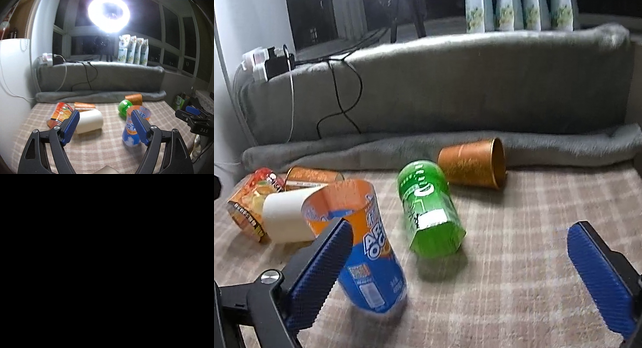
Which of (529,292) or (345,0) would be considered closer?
(529,292)

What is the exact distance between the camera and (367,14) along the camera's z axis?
41.73 inches

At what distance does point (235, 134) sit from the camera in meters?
0.563

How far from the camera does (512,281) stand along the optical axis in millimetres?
241

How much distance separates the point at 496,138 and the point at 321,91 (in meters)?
0.327

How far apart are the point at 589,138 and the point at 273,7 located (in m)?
0.893

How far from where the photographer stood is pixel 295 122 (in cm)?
51.0

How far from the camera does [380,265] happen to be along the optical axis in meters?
0.199

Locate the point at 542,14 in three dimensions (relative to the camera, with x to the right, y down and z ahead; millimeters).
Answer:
(223, -315, 429)

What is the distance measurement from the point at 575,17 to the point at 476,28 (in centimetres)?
20.9

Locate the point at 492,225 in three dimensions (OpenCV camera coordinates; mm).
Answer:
(76, 63, 311)

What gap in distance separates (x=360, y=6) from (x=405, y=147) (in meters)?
0.967

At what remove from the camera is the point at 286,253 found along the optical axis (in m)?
0.326

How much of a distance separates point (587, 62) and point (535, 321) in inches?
13.84

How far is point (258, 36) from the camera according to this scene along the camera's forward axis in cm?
57.9

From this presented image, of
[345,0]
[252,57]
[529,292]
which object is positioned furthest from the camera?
[345,0]

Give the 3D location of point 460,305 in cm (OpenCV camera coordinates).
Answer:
(2.8, 12.6, 23.0)

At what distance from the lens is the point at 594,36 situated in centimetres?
30.2

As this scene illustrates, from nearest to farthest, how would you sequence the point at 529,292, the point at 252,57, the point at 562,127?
1. the point at 529,292
2. the point at 562,127
3. the point at 252,57

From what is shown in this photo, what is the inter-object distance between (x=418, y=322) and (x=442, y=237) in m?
0.091

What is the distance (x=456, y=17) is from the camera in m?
1.007

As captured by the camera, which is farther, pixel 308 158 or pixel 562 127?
pixel 308 158

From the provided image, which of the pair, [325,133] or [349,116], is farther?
[325,133]
